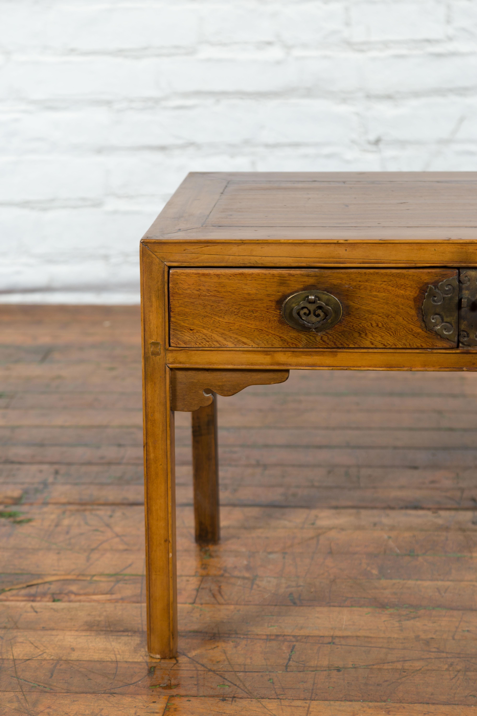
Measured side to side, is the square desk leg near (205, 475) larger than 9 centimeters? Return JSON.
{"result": false}
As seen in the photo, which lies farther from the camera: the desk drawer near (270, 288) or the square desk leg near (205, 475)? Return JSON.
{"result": "square desk leg"}
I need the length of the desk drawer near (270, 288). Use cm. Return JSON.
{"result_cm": 35}
